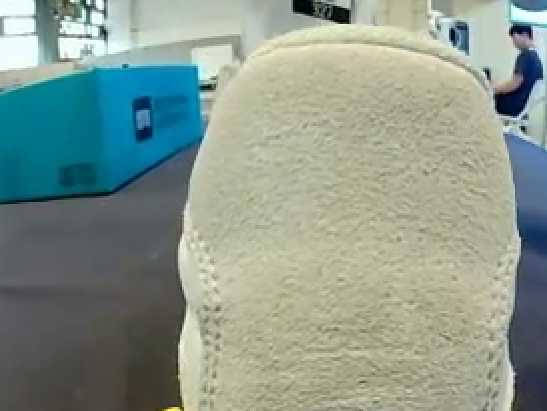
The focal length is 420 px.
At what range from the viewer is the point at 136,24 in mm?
8230

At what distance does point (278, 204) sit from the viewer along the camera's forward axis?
65 millimetres

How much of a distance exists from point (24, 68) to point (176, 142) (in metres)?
8.28

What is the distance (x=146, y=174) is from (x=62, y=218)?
6.22 inches

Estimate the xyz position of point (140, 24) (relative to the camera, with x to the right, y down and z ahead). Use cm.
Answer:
(-294.3, -390.5, 822.3)

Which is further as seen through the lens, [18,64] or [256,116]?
[18,64]

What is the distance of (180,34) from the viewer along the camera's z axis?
8.15m

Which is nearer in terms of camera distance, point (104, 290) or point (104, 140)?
point (104, 290)

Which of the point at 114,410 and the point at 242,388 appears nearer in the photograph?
the point at 242,388

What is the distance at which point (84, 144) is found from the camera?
17.15 inches

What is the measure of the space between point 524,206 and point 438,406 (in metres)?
0.35

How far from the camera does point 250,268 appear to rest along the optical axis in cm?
6.6

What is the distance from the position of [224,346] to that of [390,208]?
0.112 ft

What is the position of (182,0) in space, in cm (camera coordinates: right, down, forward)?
(-202.3, -430.9, 803.6)

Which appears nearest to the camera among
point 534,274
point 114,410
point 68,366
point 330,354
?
point 330,354

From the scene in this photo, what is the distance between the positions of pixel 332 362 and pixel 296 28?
0.16m

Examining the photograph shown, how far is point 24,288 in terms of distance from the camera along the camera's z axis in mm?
249

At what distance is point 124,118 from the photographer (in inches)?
18.95

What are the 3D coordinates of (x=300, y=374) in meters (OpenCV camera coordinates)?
(0.004, 0.026, 0.062)

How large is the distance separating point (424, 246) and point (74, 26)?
30.763 feet

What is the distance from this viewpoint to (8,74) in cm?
663.6

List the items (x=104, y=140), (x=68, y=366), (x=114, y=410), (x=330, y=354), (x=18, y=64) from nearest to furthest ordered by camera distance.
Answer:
(x=330, y=354) < (x=114, y=410) < (x=68, y=366) < (x=104, y=140) < (x=18, y=64)

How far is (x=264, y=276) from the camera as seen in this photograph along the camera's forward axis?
65mm
